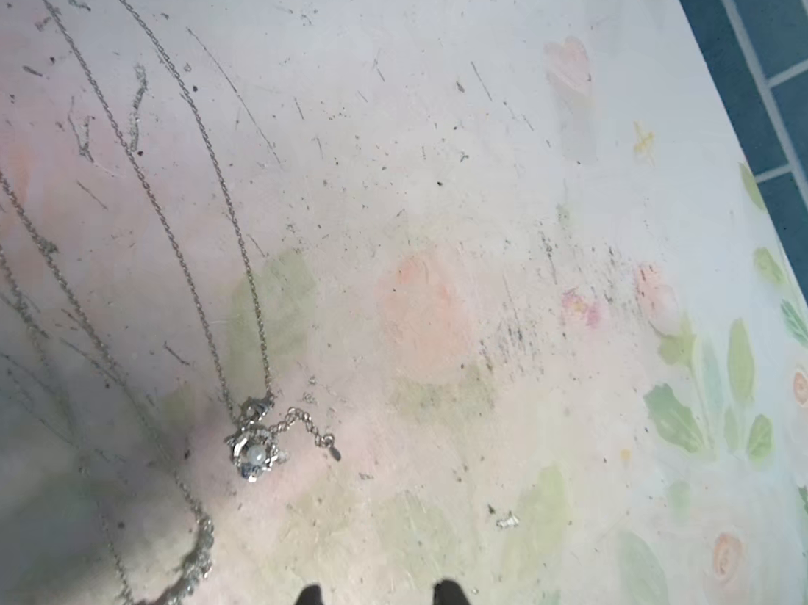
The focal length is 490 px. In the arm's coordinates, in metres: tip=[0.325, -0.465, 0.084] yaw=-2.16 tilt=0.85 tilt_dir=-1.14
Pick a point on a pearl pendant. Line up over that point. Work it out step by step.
Pearl pendant: pixel (251, 449)
Going straight down, the gripper lands at: (268, 531)
Gap right in the picture ~ -0.007 m
Gap up in the picture ~ 0.023 m
Picture right, in the arm's axes = (cos(yaw), sin(yaw)) = (cos(-2.16), sin(-2.16)) = (-0.556, -0.831)
Picture up, in the arm's axes = (-sin(yaw), cos(yaw)) = (0.831, -0.556)
Move = gap right * picture right + gap up * picture up = -0.007 * (-0.556, -0.831) + 0.023 * (0.831, -0.556) = (0.023, -0.007) m
Goal = tip + move = (0.325, -0.465) + (0.023, -0.007) = (0.348, -0.472) m
Distance to move = sqrt(0.023**2 + (-0.007)**2) = 0.024 m
Lined up already (within 0.02 m)? 0.024 >= 0.02, so no
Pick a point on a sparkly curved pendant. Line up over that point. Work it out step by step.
Sparkly curved pendant: pixel (171, 588)
Going straight down, the gripper lands at: (268, 531)
Gap right in the picture ~ -0.027 m
Gap up in the picture ~ -0.011 m
Picture right, in the arm's axes = (cos(yaw), sin(yaw)) = (cos(-2.16), sin(-2.16)) = (-0.556, -0.831)
Picture up, in the arm's axes = (-sin(yaw), cos(yaw)) = (0.831, -0.556)
Move = gap right * picture right + gap up * picture up = -0.027 * (-0.556, -0.831) + (-0.011) * (0.831, -0.556) = (0.006, 0.029) m
Goal = tip + move = (0.325, -0.465) + (0.006, 0.029) = (0.331, -0.436) m
Distance to move = sqrt(0.006**2 + 0.029**2) = 0.030 m
Lined up already (within 0.02 m)? 0.030 >= 0.02, so no
